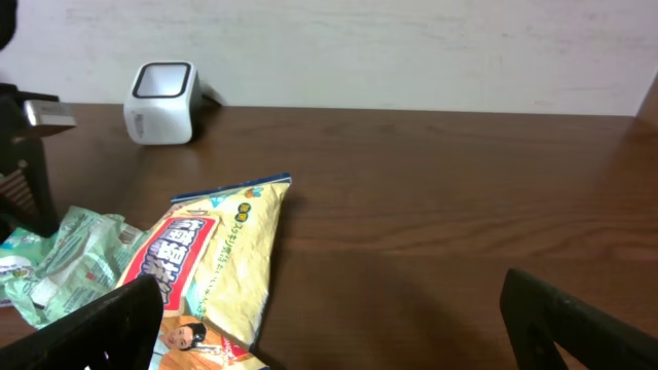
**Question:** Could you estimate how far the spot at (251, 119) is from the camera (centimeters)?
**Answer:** 54.3 centimetres

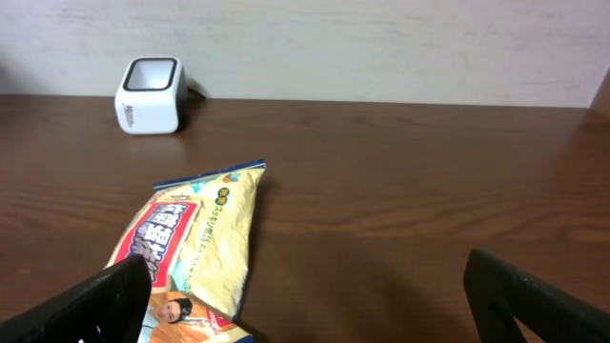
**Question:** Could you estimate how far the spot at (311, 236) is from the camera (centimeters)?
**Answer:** 30.4 centimetres

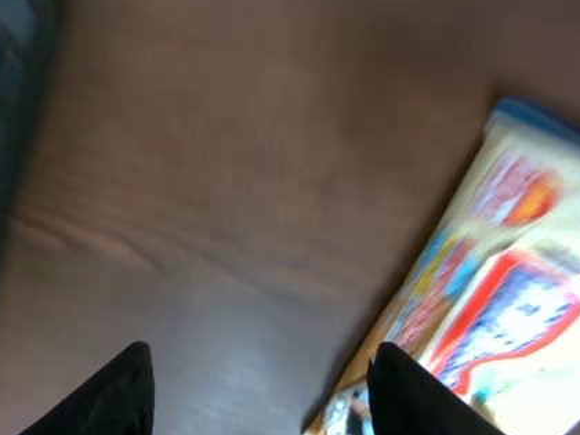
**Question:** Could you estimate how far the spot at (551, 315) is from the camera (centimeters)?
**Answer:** 22.5 centimetres

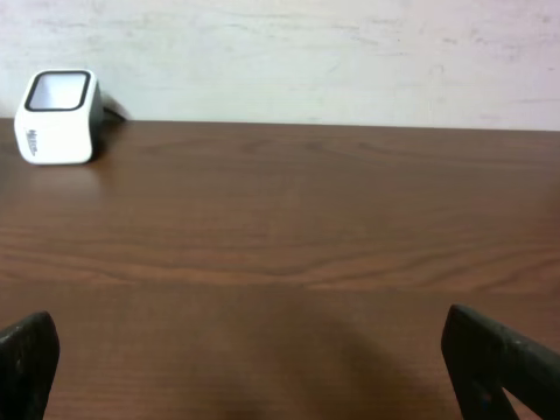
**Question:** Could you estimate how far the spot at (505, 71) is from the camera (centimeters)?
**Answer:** 57.3 centimetres

